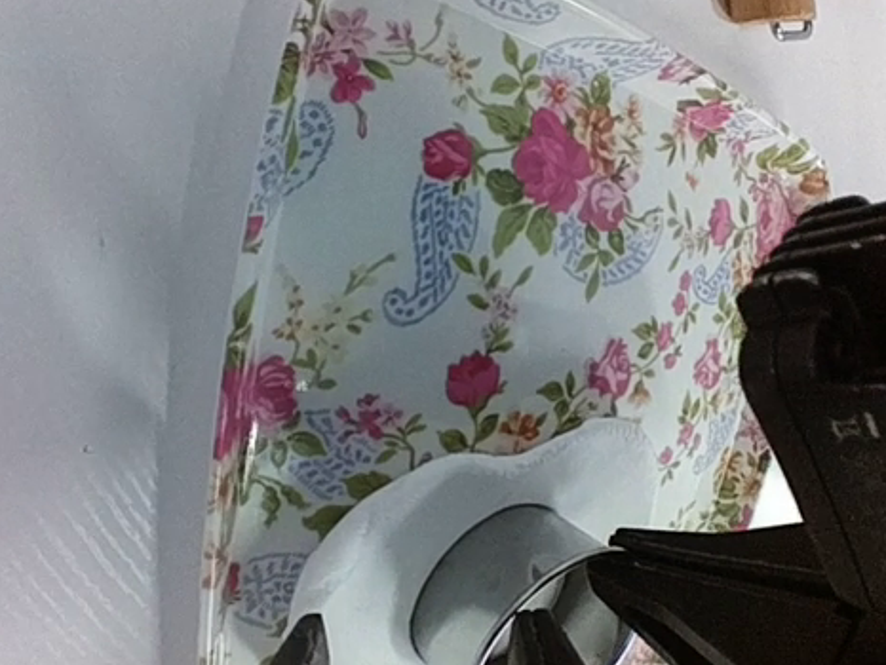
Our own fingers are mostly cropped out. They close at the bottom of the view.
### Right or left: which way to slide the gripper toward the flowered tray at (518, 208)?
right

### Is the flowered tray beyond where the jaws end up after a 5 cm advance along their pointing direction? Answer yes or no.
yes

